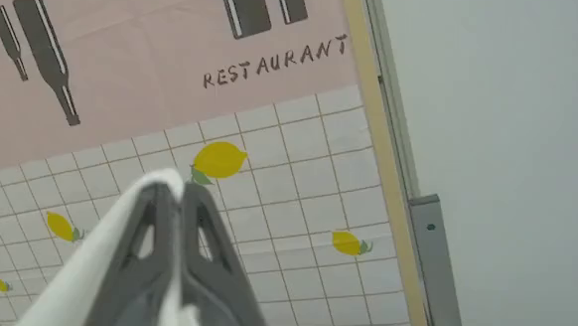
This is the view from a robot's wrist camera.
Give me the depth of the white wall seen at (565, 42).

0.744 metres

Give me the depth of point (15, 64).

0.620 metres

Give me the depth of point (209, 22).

0.586 metres

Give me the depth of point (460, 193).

0.834 metres

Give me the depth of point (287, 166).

0.644 metres

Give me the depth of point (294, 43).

0.588 metres

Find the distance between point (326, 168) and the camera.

0.640 metres

